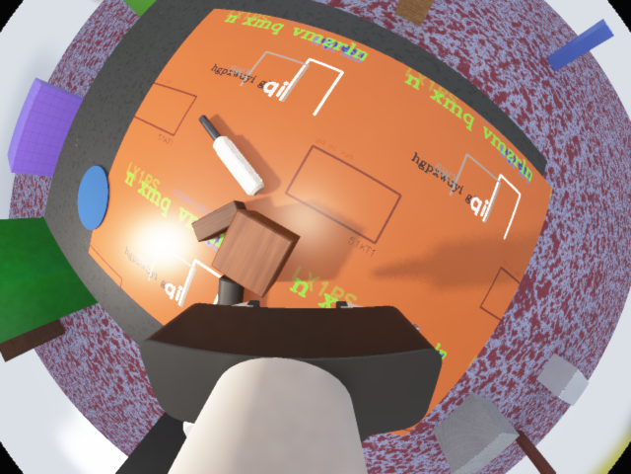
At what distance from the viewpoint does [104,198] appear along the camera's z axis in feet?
0.799

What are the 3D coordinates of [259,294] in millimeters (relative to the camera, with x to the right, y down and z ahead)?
(-47, 48, 189)

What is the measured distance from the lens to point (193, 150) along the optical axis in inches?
9.31

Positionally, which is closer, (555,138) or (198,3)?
(198,3)

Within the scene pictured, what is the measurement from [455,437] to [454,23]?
3.014m

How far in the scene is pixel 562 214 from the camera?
106.3cm

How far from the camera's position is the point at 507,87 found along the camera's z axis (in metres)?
1.018

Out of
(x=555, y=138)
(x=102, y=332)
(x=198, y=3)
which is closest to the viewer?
(x=198, y=3)

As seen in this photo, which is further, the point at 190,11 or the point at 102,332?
the point at 102,332

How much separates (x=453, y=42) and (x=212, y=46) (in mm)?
1725

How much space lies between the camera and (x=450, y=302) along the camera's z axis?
23.7 centimetres

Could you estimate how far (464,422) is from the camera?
1.044 meters

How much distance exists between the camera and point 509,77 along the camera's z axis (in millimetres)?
1006

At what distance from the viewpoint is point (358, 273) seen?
0.239m

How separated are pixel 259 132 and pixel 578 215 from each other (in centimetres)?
240.6

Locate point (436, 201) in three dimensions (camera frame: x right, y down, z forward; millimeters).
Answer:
(131, -38, 229)

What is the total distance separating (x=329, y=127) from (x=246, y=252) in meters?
0.152
